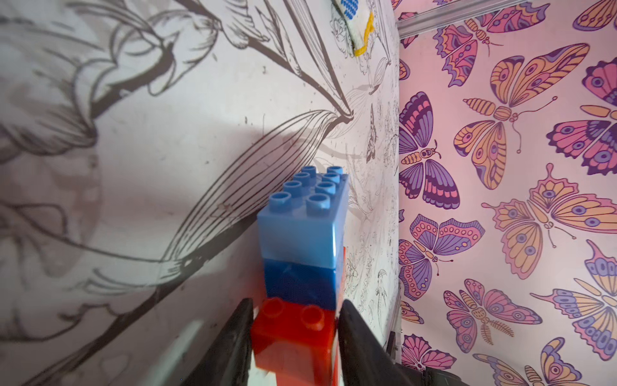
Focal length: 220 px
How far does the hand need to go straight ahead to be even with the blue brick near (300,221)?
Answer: 0.2 in.
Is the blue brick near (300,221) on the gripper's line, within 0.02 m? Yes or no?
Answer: No.
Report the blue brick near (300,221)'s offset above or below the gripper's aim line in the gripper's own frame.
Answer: 1.6 in up.
